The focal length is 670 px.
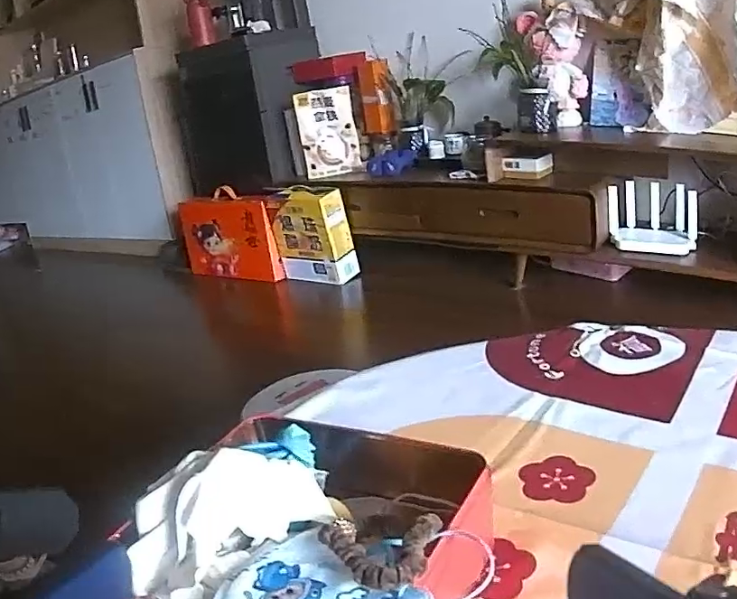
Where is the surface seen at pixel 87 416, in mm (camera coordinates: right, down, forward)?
(-789, 310, 1753)

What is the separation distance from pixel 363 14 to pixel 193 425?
1.608 meters

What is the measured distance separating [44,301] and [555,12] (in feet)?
7.908

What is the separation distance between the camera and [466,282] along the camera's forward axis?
2162 millimetres

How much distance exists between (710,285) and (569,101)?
0.693 metres

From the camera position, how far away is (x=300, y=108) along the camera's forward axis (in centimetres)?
226.2

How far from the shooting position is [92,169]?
3.164m

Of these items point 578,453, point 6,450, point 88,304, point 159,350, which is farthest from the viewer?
point 88,304

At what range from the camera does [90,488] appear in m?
1.417

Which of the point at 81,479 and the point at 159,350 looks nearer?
the point at 81,479

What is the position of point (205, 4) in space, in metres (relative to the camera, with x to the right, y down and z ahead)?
(-0.638, -1.204, 2.474)

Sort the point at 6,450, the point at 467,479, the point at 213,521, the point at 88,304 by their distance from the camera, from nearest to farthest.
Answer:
the point at 213,521, the point at 467,479, the point at 6,450, the point at 88,304

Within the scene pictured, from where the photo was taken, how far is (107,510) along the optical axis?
1.359 m

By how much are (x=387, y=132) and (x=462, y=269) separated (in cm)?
57.1

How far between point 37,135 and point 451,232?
2.578 meters

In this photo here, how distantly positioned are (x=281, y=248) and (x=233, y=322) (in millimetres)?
350

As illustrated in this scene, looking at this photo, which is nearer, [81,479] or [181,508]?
[181,508]

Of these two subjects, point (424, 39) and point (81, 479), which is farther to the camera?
point (424, 39)

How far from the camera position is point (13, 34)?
11.525ft

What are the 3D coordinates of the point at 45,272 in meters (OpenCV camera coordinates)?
(-1.708, -0.185, 3.299)

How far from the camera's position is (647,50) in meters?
1.692

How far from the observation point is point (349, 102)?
7.539ft

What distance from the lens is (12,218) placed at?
12.976 feet
